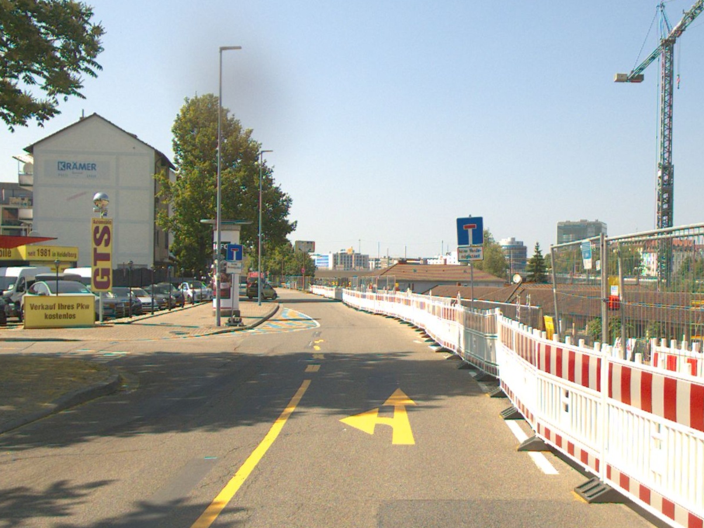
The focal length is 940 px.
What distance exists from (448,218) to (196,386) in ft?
25.6

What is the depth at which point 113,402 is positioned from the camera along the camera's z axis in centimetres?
1366

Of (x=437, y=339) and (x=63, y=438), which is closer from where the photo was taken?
(x=63, y=438)

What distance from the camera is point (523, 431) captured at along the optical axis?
10070 millimetres

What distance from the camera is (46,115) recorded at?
19245mm

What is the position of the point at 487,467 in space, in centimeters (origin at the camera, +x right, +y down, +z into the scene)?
(118, 170, 816)

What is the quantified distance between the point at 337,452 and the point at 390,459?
67 centimetres

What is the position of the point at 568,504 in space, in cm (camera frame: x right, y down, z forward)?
(157, 167, 673)

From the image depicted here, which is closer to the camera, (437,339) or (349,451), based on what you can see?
(349,451)

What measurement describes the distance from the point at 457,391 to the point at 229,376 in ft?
15.2

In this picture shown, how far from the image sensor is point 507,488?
7280 mm

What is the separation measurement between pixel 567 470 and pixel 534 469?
0.33 metres

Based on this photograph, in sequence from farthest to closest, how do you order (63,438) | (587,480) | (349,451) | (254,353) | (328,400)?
(254,353)
(328,400)
(63,438)
(349,451)
(587,480)

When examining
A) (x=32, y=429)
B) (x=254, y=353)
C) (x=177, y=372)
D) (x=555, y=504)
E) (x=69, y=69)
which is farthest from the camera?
(x=254, y=353)

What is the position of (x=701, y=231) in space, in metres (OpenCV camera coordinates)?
(2.75, -0.25, 7.28)

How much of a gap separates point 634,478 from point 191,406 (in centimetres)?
766

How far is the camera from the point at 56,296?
3421cm

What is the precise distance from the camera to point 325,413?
11.8 metres

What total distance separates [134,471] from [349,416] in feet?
11.2

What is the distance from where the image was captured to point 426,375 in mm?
16224

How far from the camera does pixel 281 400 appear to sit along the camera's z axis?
13.1 m

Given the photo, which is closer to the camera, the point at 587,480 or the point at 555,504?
the point at 555,504

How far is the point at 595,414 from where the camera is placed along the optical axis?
741cm
